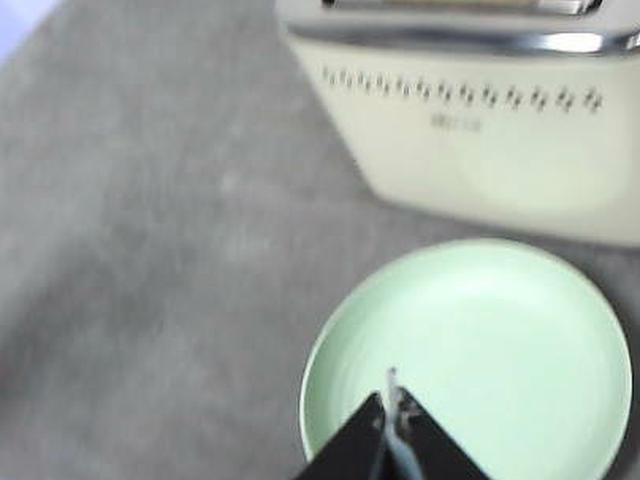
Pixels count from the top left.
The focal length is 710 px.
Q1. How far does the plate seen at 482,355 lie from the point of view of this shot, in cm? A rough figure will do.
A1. around 44 cm

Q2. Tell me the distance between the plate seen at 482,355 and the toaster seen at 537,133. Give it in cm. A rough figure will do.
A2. around 15 cm

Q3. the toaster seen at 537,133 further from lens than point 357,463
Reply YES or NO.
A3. YES

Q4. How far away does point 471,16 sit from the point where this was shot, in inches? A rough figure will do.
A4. around 14 in

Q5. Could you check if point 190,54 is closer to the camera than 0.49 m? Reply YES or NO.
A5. NO

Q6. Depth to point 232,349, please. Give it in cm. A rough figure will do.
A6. around 52 cm

